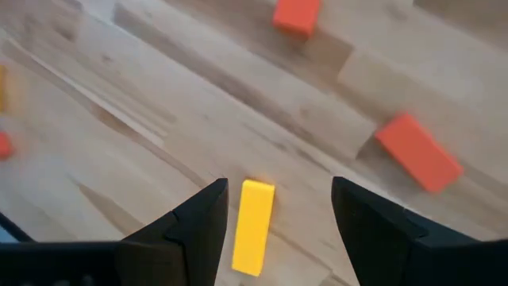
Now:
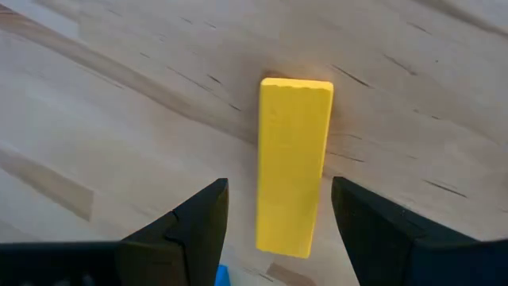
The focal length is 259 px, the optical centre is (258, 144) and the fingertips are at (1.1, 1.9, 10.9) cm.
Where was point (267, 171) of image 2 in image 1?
[241, 224]
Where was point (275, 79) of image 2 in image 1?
[248, 181]
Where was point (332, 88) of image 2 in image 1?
[274, 189]
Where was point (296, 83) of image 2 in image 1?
[257, 185]
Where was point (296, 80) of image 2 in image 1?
[258, 183]
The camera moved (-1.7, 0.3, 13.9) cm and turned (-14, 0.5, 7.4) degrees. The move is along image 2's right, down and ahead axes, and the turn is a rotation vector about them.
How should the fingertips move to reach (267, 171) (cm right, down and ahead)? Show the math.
In image 1: (241, 224)
Lens distortion: small, but the point shifts too little to triangulate reliably
Depth by eye ≈ 12.1 cm
Right of the camera = (x - centre x) · depth / focal length = (267 - 258) · 12.1 / 259 = 0.4 cm
Down from the camera = (y - centre y) · depth / focal length = (171 - 144) · 12.1 / 259 = 1.3 cm
From the fingertips = (right, down, depth) - fingertips = (0.4, 1.3, 12.1) - (1.1, 1.9, 10.9) = (-0.7, -0.6, 1.2) cm
Between the fingers? maybe
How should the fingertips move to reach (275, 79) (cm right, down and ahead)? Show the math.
In image 1: (248, 181)
Lens distortion: small
Corrected for the turn = (248, 181) rotated by (14, -0.5, -7.4) degrees = (247, 119)
Disparity in y = 119 - 79 = 40 px
Pixels from centre = 119 - 144 = -25 px
Depth = (focal length · move down - pixels from centre · move ahead) / disparity = (259 · 0.3 - (-25) · 13.9) / 40 = (77.7 - (-347.5)) / 40 = 425.2 / 40 = 10.6 cm
Right of the camera = (x - centre x) · depth / focal length = (275 - 258) · 10.6 / 259 = 0.7 cm
Down from the camera = (y - centre y) · depth / focal length = (79 - 144) · 10.6 / 259 = -2.7 cm
From the fingertips = (right, down, depth) - fingertips = (0.7, -2.7, 10.6) - (1.1, 1.9, 10.9) = (-0.4, -4.6, -0.3) cm
Between the fingers? no
